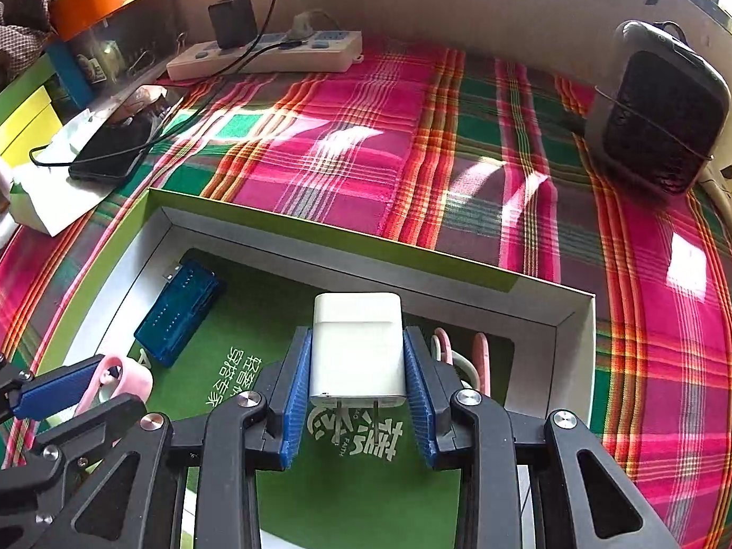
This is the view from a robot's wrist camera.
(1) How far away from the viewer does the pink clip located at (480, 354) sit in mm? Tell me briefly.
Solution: It's about 121 mm away.
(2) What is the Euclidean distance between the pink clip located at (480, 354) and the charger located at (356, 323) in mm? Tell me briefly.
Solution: Close to 54 mm.
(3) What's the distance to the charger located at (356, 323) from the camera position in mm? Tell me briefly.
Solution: Looks like 114 mm.
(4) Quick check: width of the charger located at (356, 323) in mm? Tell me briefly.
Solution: Maybe 32 mm.
